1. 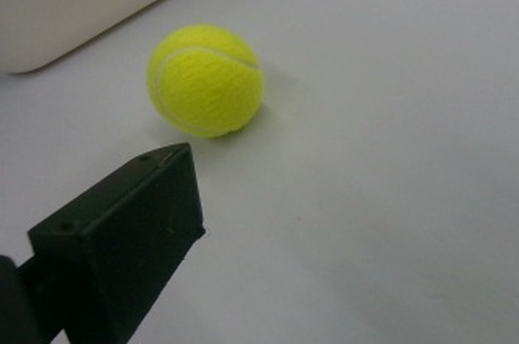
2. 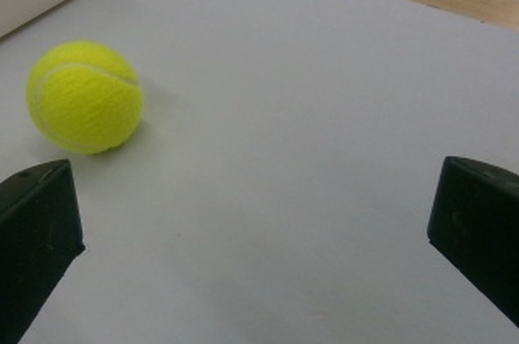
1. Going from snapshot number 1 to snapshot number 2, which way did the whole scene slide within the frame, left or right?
left
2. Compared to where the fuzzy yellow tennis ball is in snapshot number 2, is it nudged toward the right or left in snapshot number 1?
right
